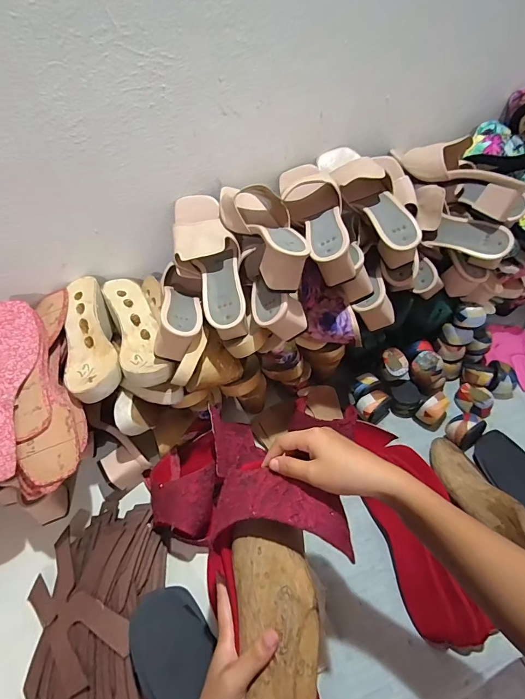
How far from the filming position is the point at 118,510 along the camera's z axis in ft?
1.898

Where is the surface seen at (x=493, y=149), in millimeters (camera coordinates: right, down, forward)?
(422, -365, 687)

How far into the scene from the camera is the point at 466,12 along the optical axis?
84.5cm

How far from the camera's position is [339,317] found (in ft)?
1.877

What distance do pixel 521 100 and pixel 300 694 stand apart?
0.953m

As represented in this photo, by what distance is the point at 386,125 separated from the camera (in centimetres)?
66.0

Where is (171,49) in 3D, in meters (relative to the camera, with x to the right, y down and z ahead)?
(-0.115, -0.381, 0.477)

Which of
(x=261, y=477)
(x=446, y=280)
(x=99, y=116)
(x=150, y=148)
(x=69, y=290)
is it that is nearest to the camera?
(x=261, y=477)

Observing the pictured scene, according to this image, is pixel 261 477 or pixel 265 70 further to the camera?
pixel 265 70

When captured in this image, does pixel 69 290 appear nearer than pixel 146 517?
No

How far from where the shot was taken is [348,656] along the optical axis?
473mm

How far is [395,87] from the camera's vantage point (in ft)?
2.044

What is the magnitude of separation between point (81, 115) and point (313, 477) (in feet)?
1.722

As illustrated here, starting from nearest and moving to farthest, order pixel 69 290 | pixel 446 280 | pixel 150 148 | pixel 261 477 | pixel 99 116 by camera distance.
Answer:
pixel 261 477
pixel 99 116
pixel 150 148
pixel 69 290
pixel 446 280

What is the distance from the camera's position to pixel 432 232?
2.114 ft

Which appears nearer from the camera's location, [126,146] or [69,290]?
[126,146]

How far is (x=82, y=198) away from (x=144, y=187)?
0.093 metres

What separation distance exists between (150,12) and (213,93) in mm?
112

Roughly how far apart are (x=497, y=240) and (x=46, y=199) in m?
0.689

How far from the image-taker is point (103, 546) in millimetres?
508

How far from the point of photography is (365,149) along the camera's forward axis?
68.1 cm

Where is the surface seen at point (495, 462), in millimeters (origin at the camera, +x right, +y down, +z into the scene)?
(386, 188, 625)

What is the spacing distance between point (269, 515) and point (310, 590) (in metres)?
0.070
